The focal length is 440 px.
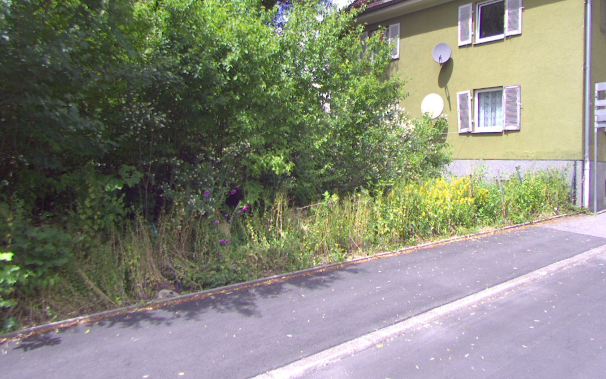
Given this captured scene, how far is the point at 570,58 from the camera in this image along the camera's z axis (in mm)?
11998

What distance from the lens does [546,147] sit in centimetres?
1259

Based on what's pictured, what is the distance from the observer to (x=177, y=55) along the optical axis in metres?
5.71

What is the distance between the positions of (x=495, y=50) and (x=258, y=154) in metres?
10.5

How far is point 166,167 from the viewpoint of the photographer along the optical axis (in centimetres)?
708

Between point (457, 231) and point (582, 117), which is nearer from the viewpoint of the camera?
point (457, 231)

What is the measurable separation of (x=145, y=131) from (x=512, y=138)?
36.5 ft

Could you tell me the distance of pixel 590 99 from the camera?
11776mm

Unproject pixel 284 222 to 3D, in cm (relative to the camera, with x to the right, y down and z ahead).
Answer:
(-29, 47, 682)

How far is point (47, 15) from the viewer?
353 cm

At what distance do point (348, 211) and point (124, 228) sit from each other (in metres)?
3.32

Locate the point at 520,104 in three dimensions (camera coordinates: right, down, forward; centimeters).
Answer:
(639, -242, 1303)

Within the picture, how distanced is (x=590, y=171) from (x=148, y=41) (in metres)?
11.5

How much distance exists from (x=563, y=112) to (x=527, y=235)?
569cm

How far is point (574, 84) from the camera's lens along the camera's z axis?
11952 millimetres

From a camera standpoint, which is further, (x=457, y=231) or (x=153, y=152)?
(x=457, y=231)

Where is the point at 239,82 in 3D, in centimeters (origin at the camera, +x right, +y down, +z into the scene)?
(-90, -144, 612)

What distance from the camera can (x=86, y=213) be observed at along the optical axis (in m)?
4.96

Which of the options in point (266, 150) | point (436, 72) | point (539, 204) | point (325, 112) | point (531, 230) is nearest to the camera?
point (266, 150)

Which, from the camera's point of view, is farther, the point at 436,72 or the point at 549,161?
the point at 436,72

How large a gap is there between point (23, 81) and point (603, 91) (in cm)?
1423

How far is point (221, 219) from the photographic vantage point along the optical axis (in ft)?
20.4

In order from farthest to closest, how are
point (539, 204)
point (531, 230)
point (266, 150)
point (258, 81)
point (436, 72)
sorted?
point (436, 72), point (539, 204), point (531, 230), point (266, 150), point (258, 81)
